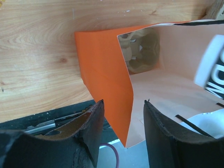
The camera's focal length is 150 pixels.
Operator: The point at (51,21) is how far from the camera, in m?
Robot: It's roughly 0.33 metres from the lens.
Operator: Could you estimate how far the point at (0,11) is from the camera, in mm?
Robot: Around 301 millimetres.
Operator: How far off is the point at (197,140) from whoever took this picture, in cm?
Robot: Somewhere near 6 centimetres.
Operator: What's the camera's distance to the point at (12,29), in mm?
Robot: Somewhere near 314 millimetres.
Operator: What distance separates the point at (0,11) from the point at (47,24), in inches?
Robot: 3 inches
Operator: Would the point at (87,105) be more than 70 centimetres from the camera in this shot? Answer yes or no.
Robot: no
